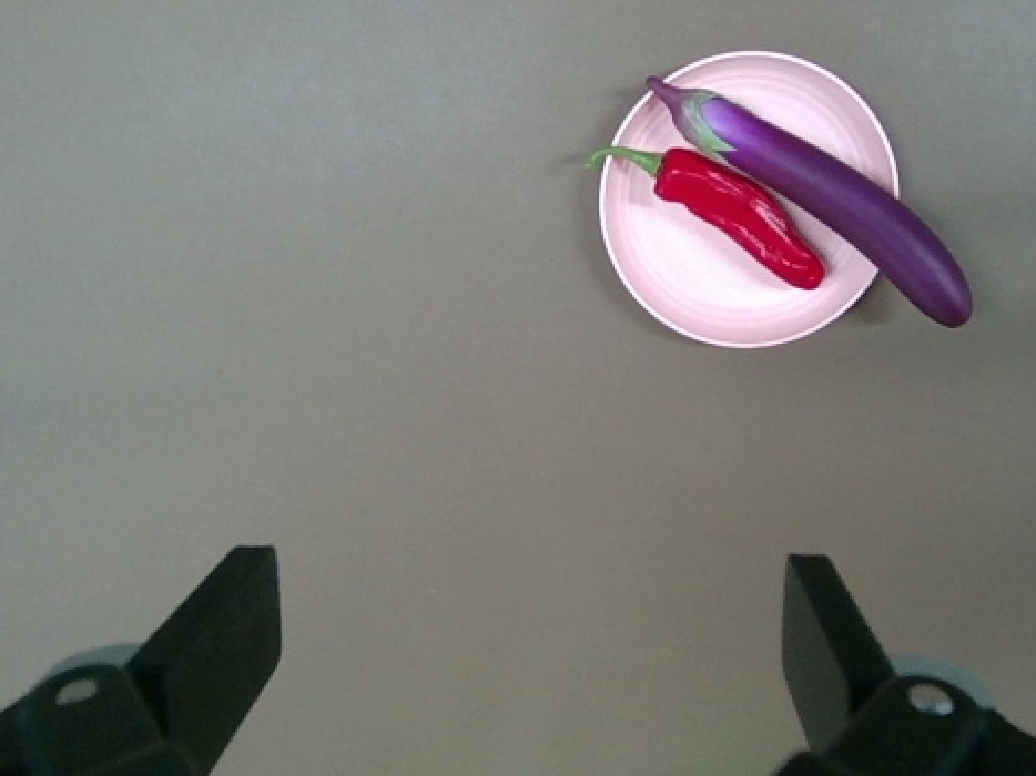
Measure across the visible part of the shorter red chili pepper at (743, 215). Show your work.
Real size ≈ 14.8 cm
Endpoints: (631, 149), (822, 262)
Apparent size = √((822 − 631)² + (262 − 149)²) = 222 px
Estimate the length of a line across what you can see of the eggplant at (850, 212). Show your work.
Real size ≈ 22.6 cm
Endpoints: (681, 88), (973, 302)
Apparent size = √((973 − 681)² + (302 − 88)²) = 362 px
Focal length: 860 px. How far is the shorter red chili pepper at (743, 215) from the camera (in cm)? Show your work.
Depth = focal length × real size / apparent size = 860 × 14.8 / 222 = 57.3 cm
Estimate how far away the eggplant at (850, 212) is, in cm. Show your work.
Depth = focal length × real size / apparent size = 860 × 22.6 / 362 = 53.7 cm
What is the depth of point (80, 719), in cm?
9.9
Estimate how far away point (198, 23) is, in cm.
60.1
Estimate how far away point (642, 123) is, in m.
0.579
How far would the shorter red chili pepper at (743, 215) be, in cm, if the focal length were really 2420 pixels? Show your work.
Depth = focal length × real size / apparent size = 2420 × 14.8 / 222 = 161.3 cm
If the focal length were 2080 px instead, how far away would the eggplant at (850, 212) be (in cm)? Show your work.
Depth = focal length × real size / apparent size = 2080 × 22.6 / 362 = 129.9 cm
